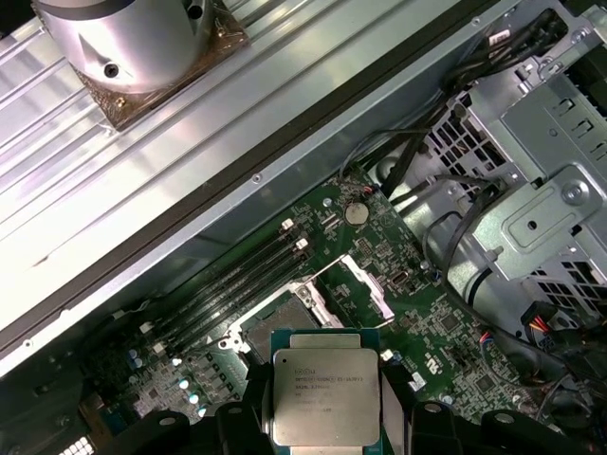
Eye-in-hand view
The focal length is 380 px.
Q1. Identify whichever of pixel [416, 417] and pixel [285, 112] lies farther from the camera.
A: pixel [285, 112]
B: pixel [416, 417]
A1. A

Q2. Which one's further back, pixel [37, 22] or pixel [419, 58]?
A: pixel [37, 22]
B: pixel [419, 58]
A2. A

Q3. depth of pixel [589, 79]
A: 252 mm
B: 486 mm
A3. A

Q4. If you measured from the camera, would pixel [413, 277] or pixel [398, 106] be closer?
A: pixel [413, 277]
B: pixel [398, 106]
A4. B

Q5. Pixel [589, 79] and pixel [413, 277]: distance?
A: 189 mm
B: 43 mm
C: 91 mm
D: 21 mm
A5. A

